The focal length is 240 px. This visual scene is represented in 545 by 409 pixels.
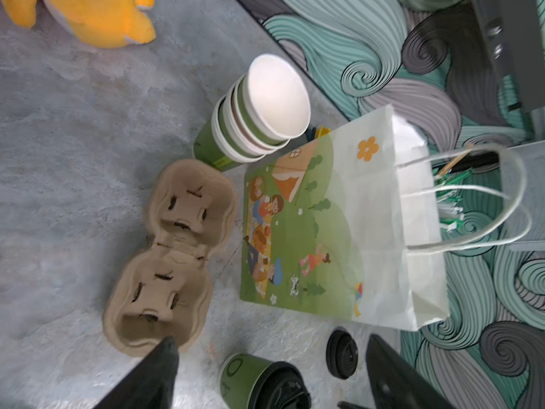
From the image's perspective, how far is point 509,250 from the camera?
2.215 feet

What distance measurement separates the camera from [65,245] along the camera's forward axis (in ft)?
0.877

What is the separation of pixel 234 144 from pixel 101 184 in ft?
0.576

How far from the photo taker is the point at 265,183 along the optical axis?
0.394m

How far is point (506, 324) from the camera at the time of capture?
0.627 meters

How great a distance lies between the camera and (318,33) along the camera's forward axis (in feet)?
1.906

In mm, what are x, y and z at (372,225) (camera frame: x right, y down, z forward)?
(102, 21, 241)

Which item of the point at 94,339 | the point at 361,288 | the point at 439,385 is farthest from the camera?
the point at 439,385

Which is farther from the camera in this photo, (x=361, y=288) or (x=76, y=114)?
(x=76, y=114)

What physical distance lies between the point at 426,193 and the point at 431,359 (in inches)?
26.27

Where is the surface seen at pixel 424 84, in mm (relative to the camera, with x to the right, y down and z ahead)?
(408, -299, 641)

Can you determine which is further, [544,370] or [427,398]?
[544,370]

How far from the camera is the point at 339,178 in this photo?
281 millimetres

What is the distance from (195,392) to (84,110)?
382mm

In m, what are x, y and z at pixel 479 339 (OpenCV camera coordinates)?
(0.580, 0.354, 0.653)

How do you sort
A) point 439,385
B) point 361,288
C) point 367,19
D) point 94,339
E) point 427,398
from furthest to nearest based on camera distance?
point 439,385
point 367,19
point 94,339
point 361,288
point 427,398

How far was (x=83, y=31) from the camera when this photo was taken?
0.898 feet

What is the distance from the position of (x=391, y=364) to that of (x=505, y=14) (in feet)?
1.654

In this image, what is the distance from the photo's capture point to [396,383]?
0.234 ft

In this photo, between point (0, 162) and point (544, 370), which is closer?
point (0, 162)

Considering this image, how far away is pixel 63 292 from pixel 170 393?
263mm

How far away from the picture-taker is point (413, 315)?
0.664 feet

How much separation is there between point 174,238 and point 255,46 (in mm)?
441
